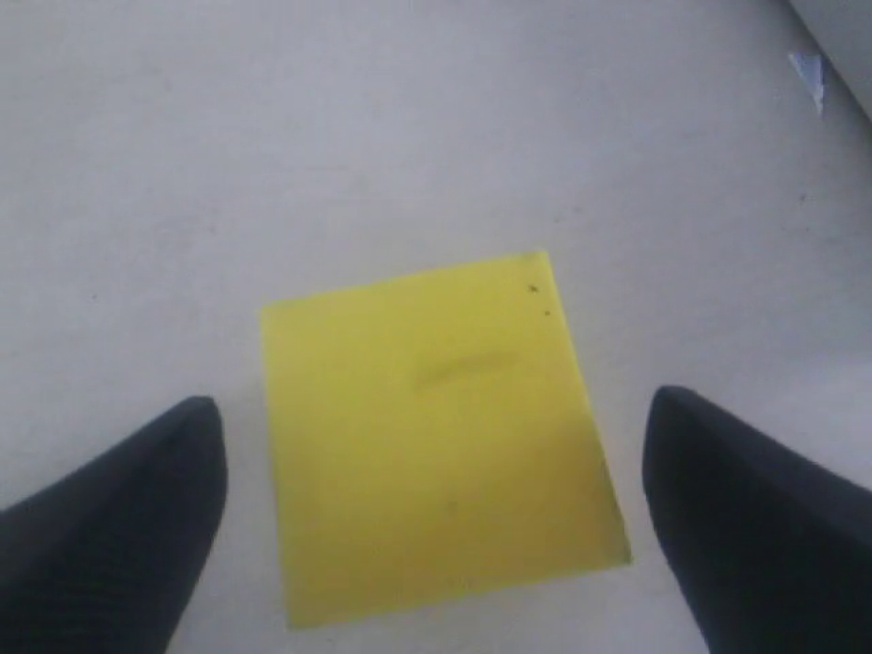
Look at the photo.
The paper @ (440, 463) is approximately 0.06 metres in width.
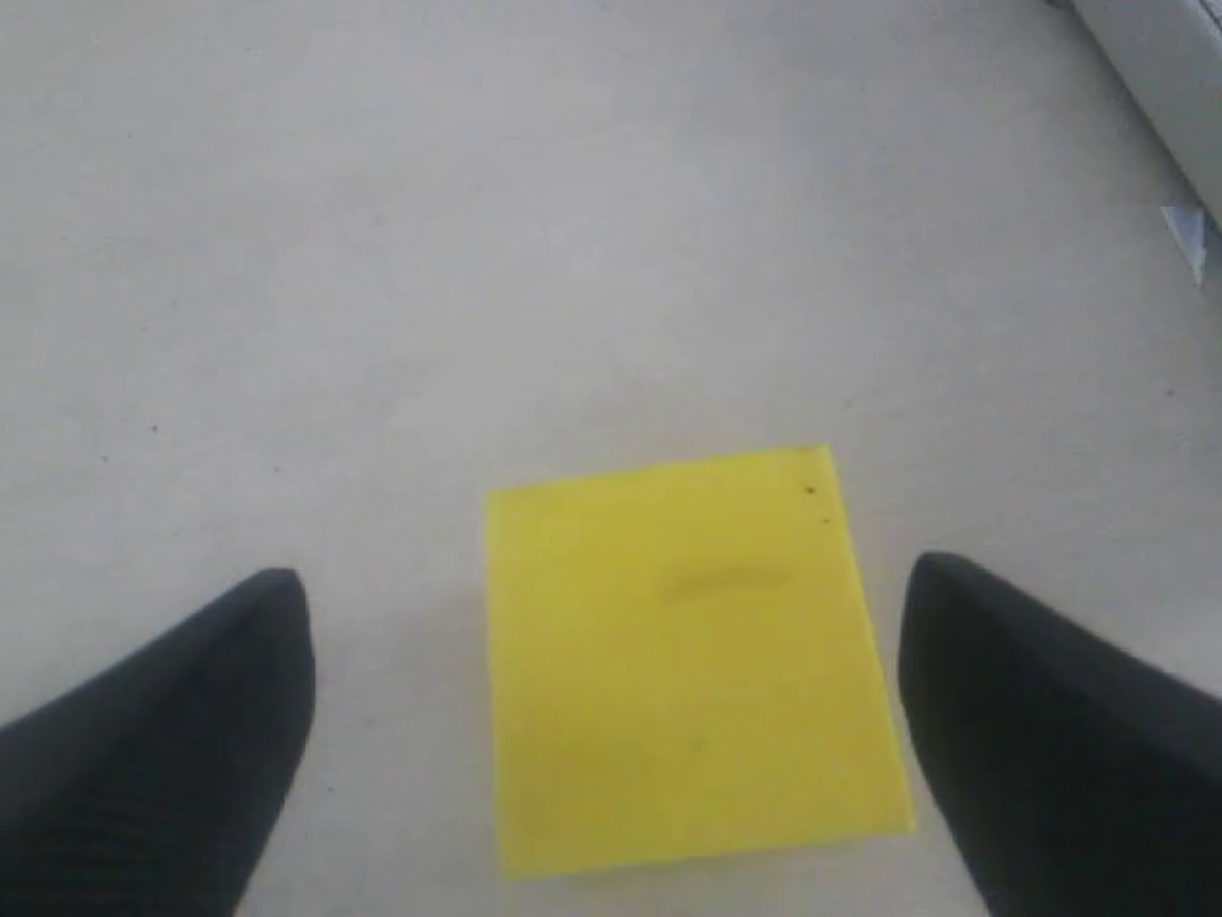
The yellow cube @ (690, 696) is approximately 0.06 metres in width.
